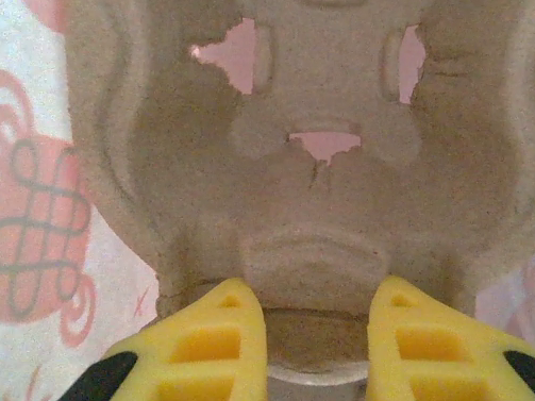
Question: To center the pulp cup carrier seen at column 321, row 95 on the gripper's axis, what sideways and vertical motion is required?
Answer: 0.001 meters right; 0.035 meters up

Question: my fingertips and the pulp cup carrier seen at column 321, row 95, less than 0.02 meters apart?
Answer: Nope

